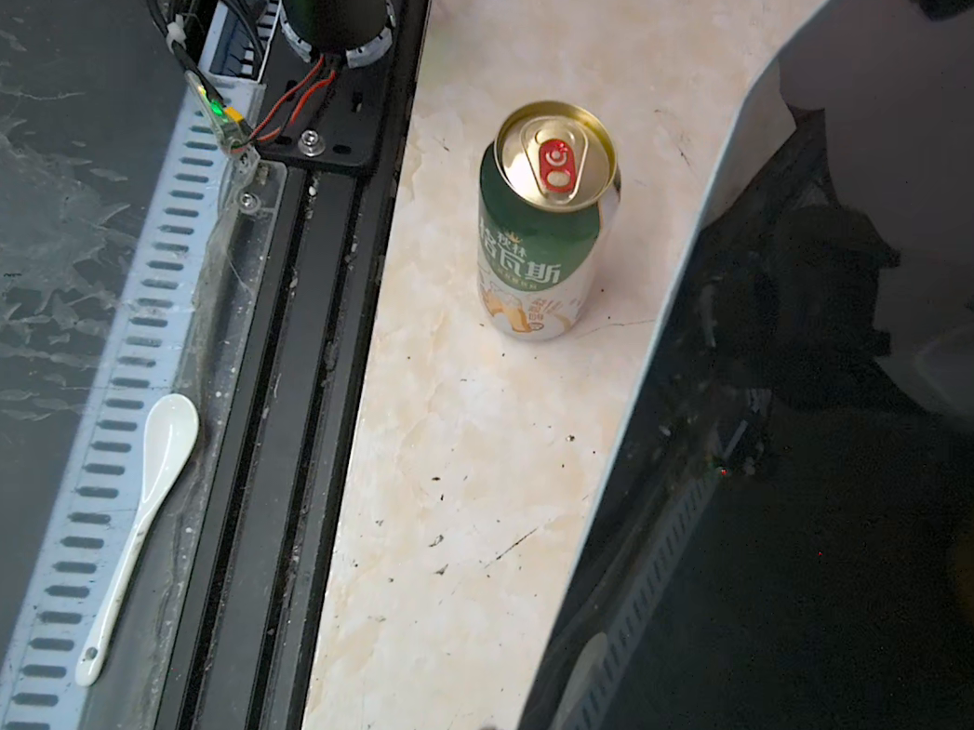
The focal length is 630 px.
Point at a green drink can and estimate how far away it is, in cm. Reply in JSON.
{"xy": [548, 228], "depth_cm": 27.4}
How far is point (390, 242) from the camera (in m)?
0.376
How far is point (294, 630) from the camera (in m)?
0.306
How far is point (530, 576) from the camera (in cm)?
32.8
